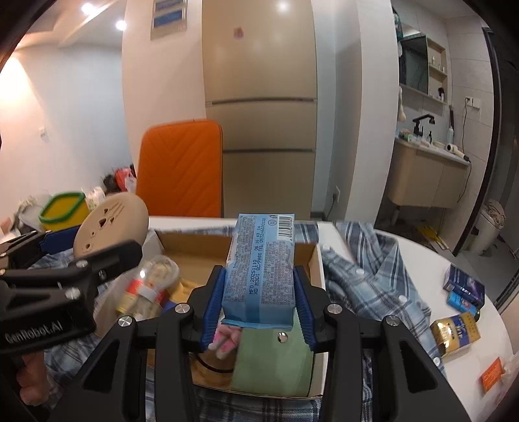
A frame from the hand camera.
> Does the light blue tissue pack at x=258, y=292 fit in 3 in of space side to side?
yes
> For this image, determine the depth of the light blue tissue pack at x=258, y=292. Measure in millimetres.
Depth: 101 mm.
